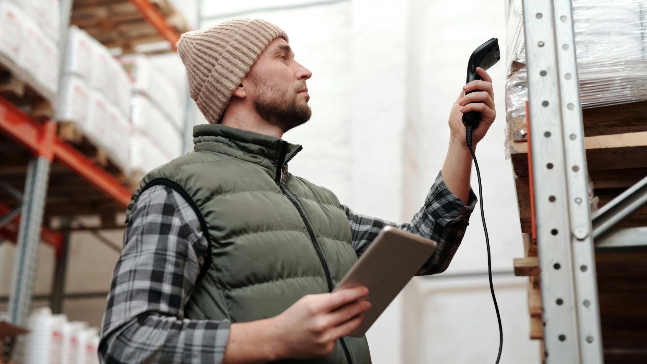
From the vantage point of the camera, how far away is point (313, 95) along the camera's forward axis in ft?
22.6

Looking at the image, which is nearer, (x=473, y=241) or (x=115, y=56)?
(x=473, y=241)

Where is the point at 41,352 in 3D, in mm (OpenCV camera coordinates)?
(-2075, 1252, 4859)

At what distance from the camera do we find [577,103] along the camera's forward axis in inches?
61.4

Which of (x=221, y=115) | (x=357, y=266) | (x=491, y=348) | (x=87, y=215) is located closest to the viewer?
(x=357, y=266)

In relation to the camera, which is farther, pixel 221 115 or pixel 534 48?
pixel 221 115

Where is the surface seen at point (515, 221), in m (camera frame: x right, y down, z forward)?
(1.69, 0.35, 5.82)

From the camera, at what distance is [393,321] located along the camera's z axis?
214 inches

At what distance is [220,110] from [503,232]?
409cm

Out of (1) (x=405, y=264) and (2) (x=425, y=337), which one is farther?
(2) (x=425, y=337)

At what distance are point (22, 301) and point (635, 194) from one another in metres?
4.41

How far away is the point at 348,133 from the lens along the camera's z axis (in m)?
6.66

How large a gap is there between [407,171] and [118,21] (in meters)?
3.29

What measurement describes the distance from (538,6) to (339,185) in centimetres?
493

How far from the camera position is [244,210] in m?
1.77

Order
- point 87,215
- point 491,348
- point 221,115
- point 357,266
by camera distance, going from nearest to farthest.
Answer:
1. point 357,266
2. point 221,115
3. point 491,348
4. point 87,215

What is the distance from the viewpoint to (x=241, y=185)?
1.85m

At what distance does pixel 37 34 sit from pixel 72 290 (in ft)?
13.9

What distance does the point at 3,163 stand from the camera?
19.0ft

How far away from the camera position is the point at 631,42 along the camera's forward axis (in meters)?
1.79

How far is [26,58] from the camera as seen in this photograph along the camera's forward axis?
4.67 metres

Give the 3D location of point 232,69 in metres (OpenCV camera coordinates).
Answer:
(-0.31, -0.39, 2.27)

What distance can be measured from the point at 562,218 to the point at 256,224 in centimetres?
77
